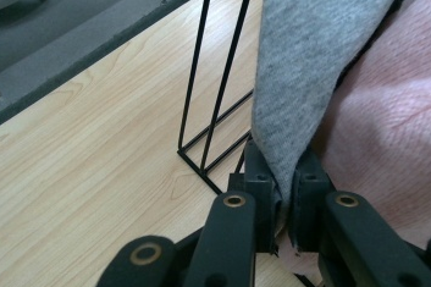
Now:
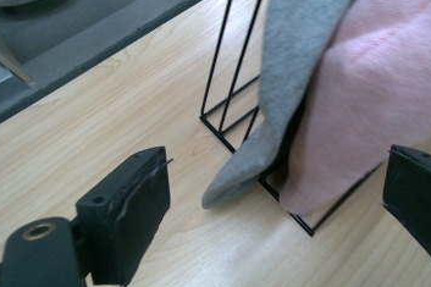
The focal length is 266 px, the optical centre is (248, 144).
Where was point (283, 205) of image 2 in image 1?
[284, 264]
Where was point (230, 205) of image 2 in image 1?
hidden
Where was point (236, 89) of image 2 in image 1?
[220, 114]
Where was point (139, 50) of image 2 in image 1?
[104, 71]
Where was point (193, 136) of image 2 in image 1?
[171, 175]
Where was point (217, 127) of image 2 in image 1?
[199, 163]
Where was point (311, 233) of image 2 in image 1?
out of view
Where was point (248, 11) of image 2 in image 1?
[229, 20]
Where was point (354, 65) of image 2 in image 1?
[399, 133]
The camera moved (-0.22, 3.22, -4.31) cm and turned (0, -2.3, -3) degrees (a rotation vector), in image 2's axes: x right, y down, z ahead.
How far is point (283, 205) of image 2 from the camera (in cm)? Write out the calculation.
Same point in image 1: (284, 264)
Lens distortion: small
Without the rotation = (284, 264) rotated by (0, 2.3, 3) degrees = (289, 267)
Disparity in y = 267 − 205 = 62 px
Pixels from centre = 267 − 144 = 123 px
Depth = (focal length × move down − pixels from centre × move ahead) / disparity = (266 × 3.22 − 123 × (-4.31)) / 62 = (856.52 − (-530.13)) / 62 = 1386.65 / 62 = 22.4 cm
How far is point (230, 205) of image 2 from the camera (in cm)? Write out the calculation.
Same point in image 1: hidden, so can't triangulate
Depth ≈ 23.7 cm
